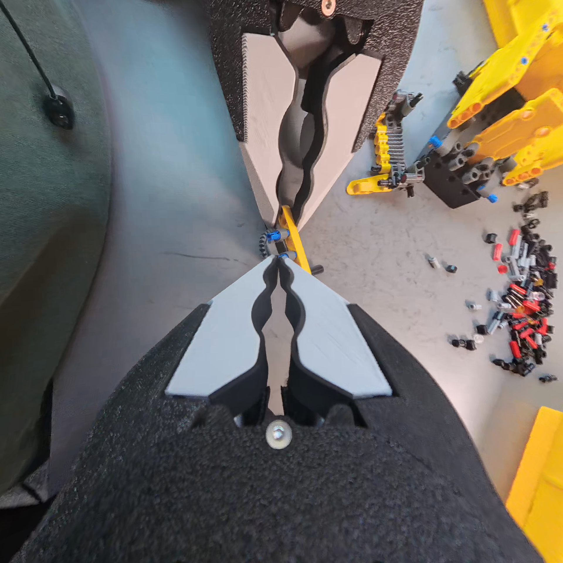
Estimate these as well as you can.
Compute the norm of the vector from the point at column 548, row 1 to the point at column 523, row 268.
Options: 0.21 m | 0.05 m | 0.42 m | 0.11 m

0.21 m

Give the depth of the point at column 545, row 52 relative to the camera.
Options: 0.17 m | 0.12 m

0.17 m

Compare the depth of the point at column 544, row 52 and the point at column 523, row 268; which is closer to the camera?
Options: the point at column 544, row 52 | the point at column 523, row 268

the point at column 544, row 52

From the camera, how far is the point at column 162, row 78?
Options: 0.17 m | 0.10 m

0.17 m

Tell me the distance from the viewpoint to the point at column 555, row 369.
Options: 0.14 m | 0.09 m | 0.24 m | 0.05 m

0.24 m

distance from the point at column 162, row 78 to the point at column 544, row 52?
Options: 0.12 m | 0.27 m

0.27 m

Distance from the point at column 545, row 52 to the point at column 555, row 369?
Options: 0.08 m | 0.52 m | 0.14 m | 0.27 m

0.27 m

